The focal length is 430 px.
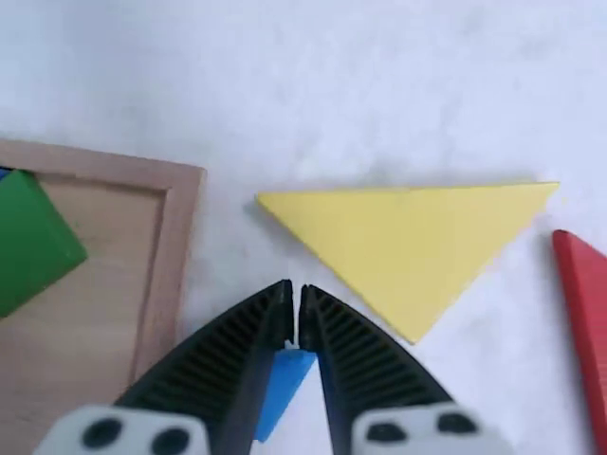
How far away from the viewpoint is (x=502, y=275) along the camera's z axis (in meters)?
0.145

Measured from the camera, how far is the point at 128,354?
146mm

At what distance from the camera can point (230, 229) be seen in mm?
149

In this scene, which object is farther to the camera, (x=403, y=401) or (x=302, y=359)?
(x=302, y=359)

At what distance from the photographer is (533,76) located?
146 millimetres

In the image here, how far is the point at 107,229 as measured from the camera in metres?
0.147

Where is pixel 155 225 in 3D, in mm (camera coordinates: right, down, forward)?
(-48, 1, 146)

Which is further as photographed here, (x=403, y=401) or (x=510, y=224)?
(x=510, y=224)

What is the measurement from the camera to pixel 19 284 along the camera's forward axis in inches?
5.50

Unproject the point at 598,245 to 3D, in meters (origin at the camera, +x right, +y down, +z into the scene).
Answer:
(0.101, 0.008, 0.145)

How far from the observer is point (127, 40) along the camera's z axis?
0.149 meters

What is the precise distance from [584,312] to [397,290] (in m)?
0.059

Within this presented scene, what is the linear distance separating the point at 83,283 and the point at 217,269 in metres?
0.045

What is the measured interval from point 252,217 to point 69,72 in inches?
3.21

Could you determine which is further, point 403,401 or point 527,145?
point 527,145

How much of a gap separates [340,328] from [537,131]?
9.9cm

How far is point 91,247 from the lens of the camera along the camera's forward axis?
0.147 meters

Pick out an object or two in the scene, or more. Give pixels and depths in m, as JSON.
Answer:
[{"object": "red triangle", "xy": [586, 296], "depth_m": 0.135}, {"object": "light-blue triangle", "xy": [282, 379], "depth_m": 0.138}, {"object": "yellow triangle", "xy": [408, 237], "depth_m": 0.139}]
